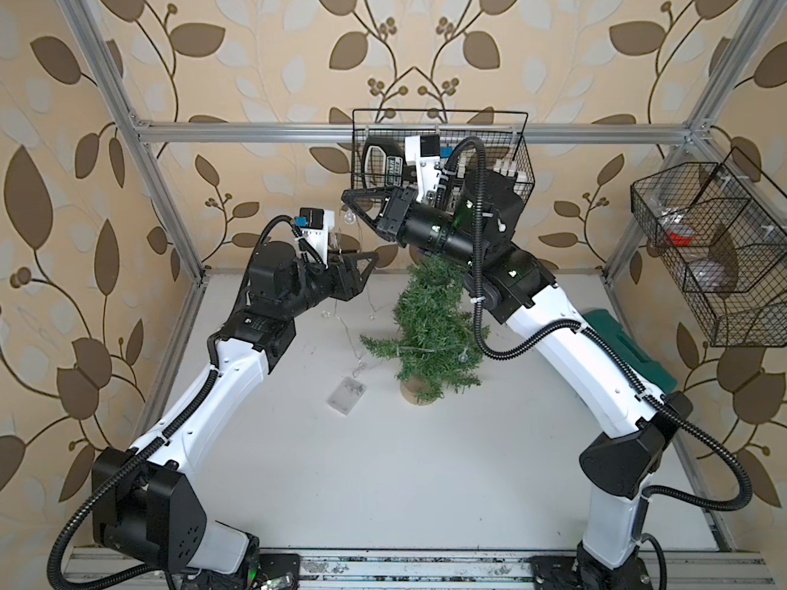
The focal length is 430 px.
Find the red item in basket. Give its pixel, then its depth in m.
(680, 240), 0.836 m
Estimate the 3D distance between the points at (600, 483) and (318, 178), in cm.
83.6
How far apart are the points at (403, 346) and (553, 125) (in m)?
0.578
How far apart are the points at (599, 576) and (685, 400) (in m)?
0.343
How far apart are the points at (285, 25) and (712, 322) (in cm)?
87.8
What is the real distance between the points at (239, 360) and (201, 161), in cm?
67.5
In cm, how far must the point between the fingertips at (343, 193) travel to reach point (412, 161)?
10.3
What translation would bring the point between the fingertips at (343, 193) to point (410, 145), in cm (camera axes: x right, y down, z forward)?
9.0, -5.4, -3.3
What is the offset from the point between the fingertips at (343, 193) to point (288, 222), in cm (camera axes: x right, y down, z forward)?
-9.2, 2.4, 7.5
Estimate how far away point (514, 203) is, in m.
0.479
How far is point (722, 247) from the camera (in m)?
0.828
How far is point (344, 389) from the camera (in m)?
0.990
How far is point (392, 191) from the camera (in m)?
0.567
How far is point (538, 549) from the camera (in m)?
0.789
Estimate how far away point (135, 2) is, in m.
0.778
